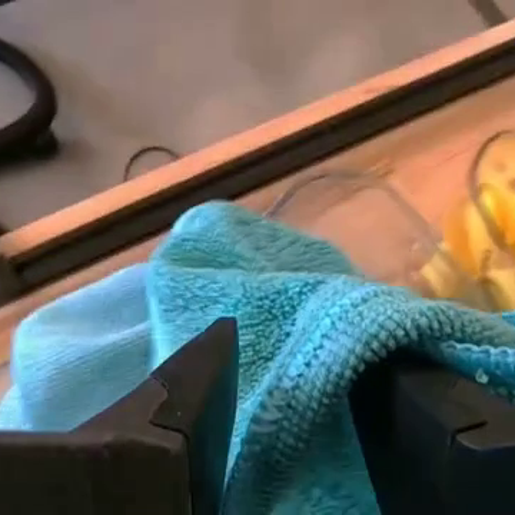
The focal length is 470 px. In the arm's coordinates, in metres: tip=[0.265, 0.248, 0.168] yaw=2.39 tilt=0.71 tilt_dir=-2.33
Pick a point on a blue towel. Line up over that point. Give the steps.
Blue towel: pixel (296, 464)
Where the gripper would land: (296, 342)
Gap right in the picture ~ -0.002 m
Gap up in the picture ~ -0.026 m
Picture right, in the arm's axes = (cos(yaw), sin(yaw)) = (cos(2.39), sin(2.39)) = (-0.731, 0.683)
Picture up, in the arm's axes = (-sin(yaw), cos(yaw)) = (-0.683, -0.731)
Move = gap right * picture right + gap up * picture up = -0.002 * (-0.731, 0.683) + (-0.026) * (-0.683, -0.731) = (0.019, 0.018) m
New position = tip + move = (0.265, 0.248) + (0.019, 0.018) = (0.284, 0.266) m
Length of the move = sqrt(0.019**2 + 0.018**2) = 0.026 m
Lined up before moving (within 0.02 m)? 0.026 >= 0.02, so no
